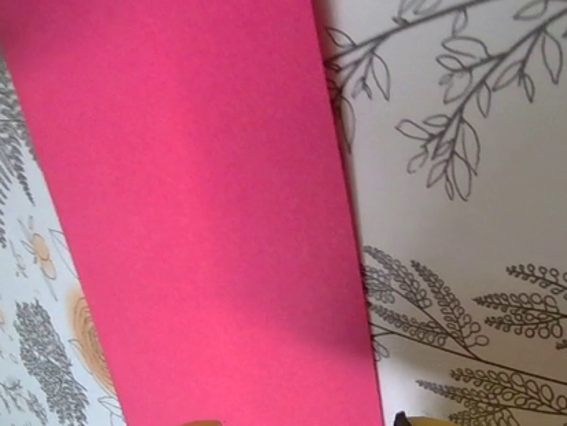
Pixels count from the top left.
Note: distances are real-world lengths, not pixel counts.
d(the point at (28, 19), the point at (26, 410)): 20.4 centimeters
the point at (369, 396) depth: 10.5 centimeters
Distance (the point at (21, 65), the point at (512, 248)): 14.5 centimeters
